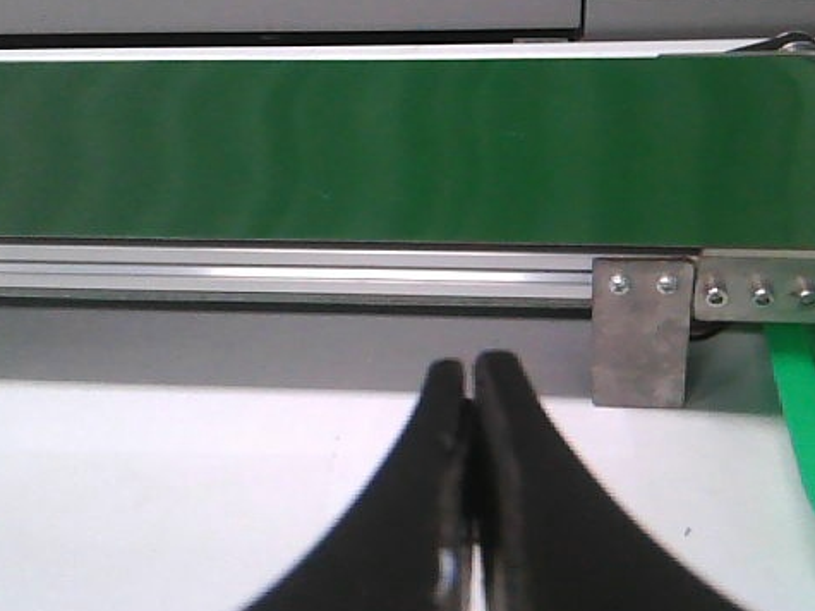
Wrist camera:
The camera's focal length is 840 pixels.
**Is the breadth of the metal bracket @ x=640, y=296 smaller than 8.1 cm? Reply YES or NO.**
YES

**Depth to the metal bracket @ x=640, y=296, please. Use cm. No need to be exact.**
29 cm

